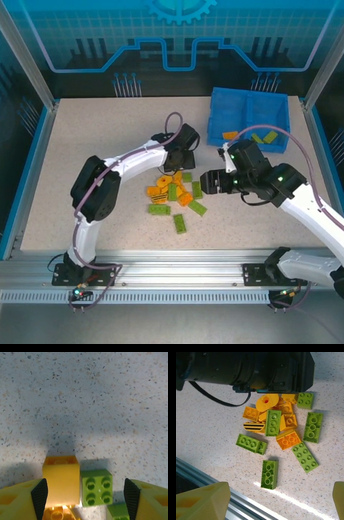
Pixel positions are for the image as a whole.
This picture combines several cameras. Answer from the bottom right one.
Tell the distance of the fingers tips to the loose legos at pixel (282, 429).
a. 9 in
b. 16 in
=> a
